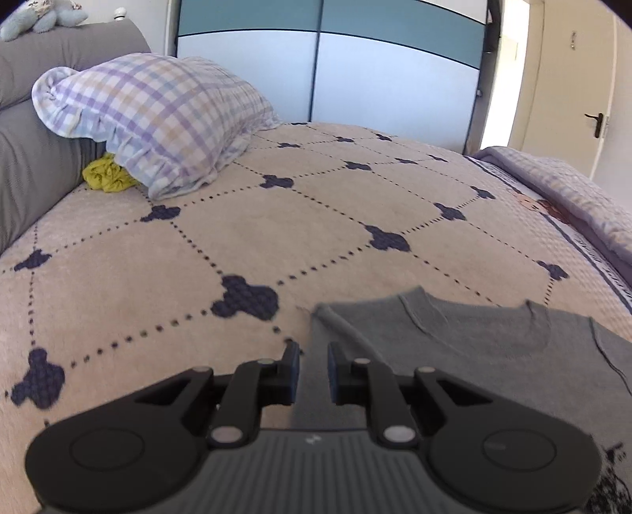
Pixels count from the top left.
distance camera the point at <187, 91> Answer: approximately 16.2 inches
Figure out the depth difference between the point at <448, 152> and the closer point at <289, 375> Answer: approximately 32.9 inches
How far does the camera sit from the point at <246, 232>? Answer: approximately 13.7 inches
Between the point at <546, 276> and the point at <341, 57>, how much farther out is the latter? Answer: approximately 30.3 inches
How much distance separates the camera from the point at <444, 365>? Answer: approximately 8.2 inches
